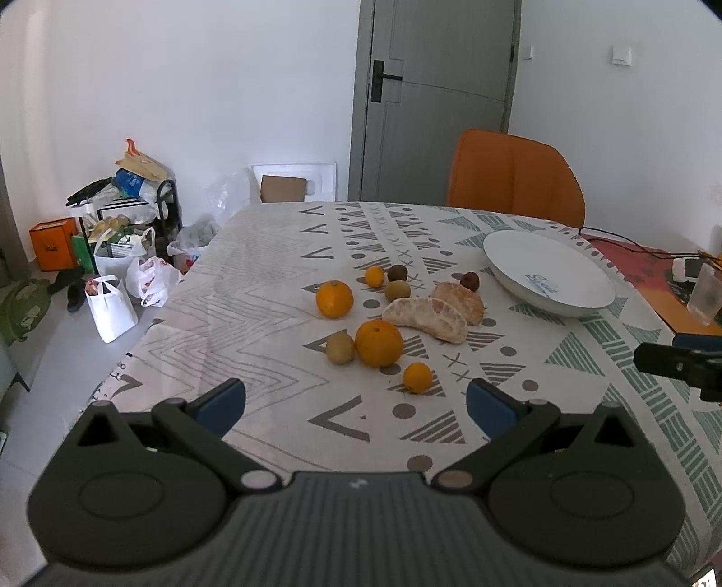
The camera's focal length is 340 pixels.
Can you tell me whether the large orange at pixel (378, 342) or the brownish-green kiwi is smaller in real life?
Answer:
The brownish-green kiwi.
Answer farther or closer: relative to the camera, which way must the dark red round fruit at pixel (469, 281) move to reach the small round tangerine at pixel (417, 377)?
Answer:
Closer.
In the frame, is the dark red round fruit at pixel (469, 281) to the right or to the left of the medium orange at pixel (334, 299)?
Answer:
Right.
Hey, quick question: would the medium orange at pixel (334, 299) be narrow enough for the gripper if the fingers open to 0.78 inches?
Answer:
No.
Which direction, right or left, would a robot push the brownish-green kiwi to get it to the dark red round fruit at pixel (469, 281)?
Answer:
Right.
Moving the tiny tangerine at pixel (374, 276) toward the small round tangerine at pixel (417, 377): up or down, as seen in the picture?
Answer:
Down.
